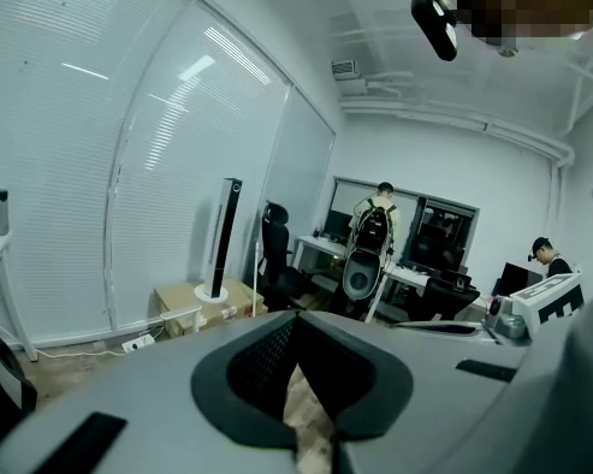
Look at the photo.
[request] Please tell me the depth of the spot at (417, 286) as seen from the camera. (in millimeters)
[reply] 1652
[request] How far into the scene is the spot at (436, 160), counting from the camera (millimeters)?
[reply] 1953
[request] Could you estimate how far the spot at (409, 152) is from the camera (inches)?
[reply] 83.7
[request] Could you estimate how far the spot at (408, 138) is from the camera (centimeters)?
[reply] 210.7
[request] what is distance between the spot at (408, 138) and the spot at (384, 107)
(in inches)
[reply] 22.2
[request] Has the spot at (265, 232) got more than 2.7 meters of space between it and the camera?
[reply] No.
